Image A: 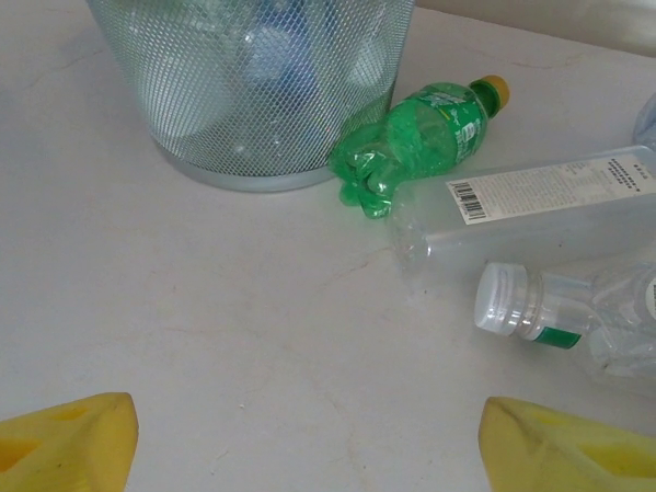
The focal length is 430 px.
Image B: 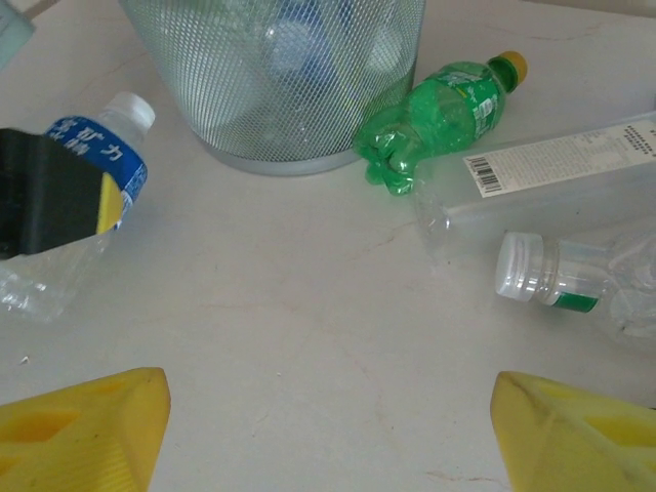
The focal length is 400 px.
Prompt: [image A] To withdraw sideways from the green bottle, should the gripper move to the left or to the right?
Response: left

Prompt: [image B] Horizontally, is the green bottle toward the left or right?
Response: right

